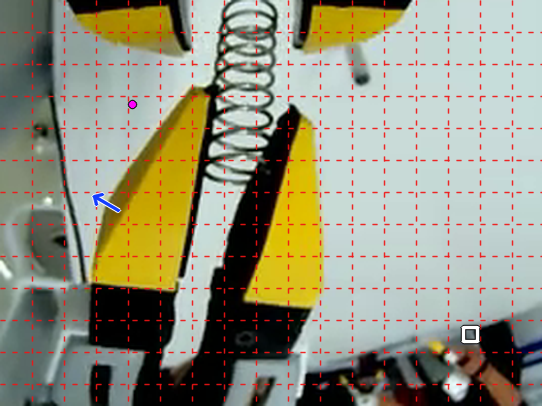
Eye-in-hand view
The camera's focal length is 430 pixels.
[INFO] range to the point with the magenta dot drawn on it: 34.5 centimetres
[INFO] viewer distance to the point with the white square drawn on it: 129.0 centimetres
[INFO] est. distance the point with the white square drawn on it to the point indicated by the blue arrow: 128.5 centimetres
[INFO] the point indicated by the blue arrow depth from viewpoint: 46.5 centimetres
